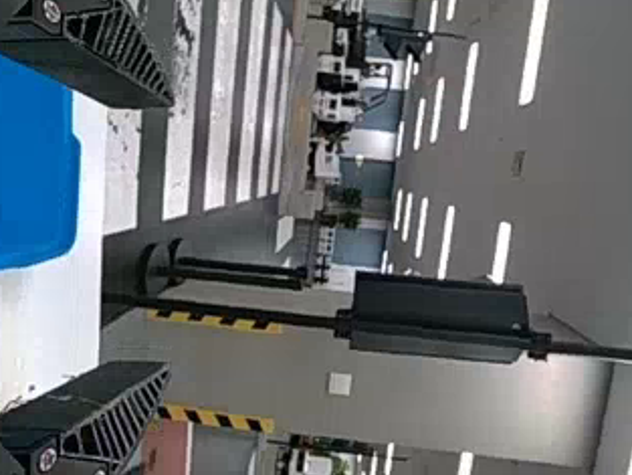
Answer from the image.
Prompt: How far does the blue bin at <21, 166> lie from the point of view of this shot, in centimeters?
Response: 43.9 centimeters, roughly.

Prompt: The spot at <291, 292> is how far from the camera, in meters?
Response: Looks like 3.000 meters.

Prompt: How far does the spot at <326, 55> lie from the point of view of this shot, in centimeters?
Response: Close to 869.2 centimeters.

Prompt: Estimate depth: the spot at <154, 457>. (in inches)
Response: Roughly 109.3 inches from the viewpoint.

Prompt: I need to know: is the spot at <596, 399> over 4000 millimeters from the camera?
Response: Nope

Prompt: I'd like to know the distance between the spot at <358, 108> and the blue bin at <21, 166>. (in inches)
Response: Looks like 395.9 inches.

